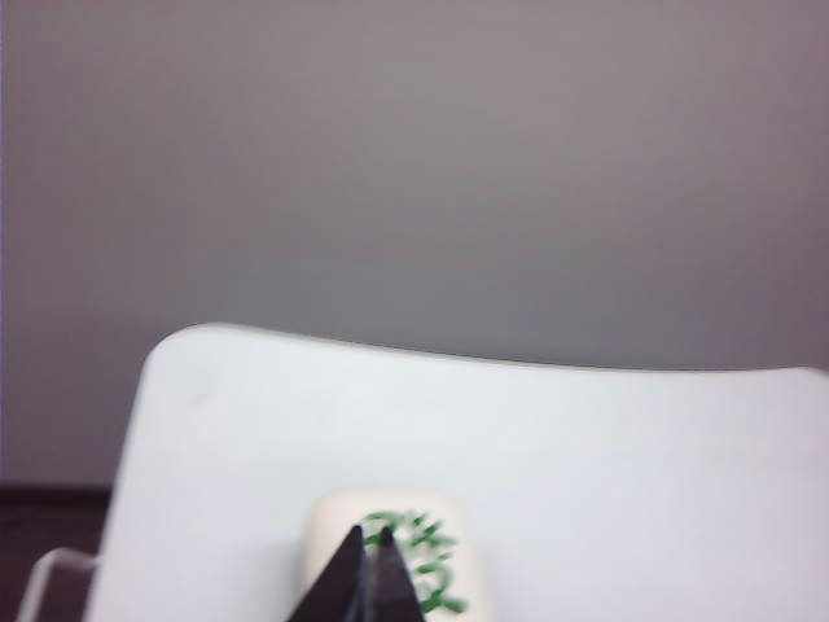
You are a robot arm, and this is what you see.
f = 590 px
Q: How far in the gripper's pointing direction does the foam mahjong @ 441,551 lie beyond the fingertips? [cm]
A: 12.7 centimetres
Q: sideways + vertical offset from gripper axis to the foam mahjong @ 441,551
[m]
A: right by 0.015 metres, down by 0.157 metres
